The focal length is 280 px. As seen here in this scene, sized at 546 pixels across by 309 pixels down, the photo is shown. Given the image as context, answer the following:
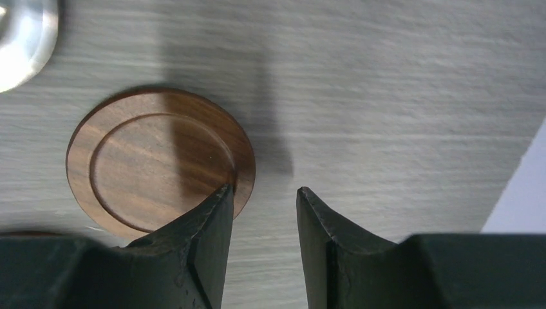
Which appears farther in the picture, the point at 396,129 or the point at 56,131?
the point at 396,129

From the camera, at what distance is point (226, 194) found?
13.0cm

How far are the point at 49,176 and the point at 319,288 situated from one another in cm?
13.5

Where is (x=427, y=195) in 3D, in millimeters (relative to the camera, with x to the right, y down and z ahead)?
(111, 26, 195)

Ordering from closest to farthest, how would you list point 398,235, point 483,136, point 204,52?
point 204,52 → point 483,136 → point 398,235

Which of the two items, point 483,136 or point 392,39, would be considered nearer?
point 392,39

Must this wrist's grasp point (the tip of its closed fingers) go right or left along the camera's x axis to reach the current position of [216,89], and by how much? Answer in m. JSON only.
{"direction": "left", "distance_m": 0.022}

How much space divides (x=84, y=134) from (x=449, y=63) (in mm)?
189

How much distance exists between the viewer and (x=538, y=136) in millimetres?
192

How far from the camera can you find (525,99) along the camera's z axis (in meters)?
0.17

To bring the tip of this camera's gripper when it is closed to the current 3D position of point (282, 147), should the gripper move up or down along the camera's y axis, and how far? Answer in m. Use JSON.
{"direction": "up", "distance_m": 0.024}

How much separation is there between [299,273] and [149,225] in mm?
112

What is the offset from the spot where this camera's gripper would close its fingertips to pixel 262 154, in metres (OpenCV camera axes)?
(-0.001, -0.020, 0.003)

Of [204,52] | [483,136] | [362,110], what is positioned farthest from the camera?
[483,136]

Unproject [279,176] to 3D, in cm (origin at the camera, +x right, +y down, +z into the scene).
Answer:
(0.5, 1.1, 16.1)

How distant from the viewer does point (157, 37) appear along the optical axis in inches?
4.60

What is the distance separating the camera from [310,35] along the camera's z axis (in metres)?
0.13

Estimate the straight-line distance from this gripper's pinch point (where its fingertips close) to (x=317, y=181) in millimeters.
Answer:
38

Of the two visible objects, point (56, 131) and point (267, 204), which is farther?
point (267, 204)

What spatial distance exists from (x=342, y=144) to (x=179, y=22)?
0.10m

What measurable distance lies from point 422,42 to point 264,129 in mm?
93

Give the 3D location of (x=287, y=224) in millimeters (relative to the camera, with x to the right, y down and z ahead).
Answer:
(11, 43, 179)

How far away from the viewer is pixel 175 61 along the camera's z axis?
122 millimetres

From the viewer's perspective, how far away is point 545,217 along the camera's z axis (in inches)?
9.22

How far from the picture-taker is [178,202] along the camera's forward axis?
151 millimetres

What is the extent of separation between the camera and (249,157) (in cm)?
14.6

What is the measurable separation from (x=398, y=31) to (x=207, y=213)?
12.6 cm
